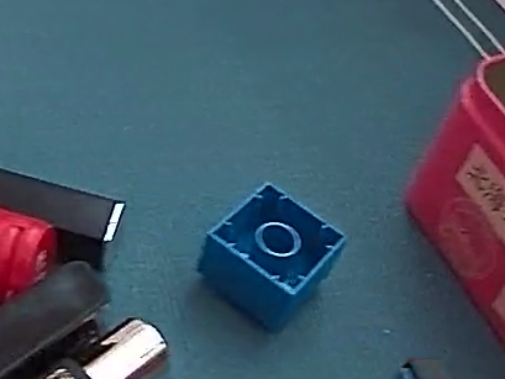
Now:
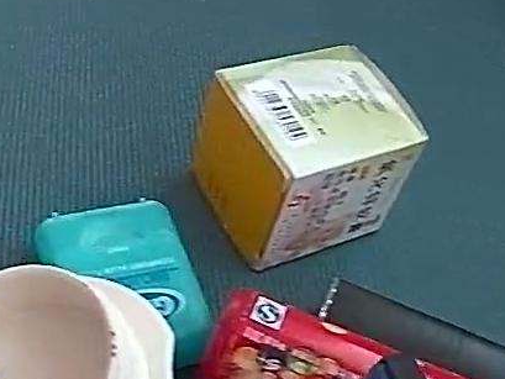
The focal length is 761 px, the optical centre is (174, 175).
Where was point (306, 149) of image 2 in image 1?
out of view
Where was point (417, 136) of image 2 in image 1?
out of view
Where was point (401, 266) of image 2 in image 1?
out of view
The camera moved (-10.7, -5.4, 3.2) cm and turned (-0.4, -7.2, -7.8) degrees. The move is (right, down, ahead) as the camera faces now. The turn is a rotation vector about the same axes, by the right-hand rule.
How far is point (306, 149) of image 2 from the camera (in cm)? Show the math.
Same point in image 1: out of view, so can't triangulate
Depth ≈ 20.3 cm
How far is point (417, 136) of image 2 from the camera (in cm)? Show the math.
Same point in image 1: out of view, so can't triangulate
Depth ≈ 21.4 cm
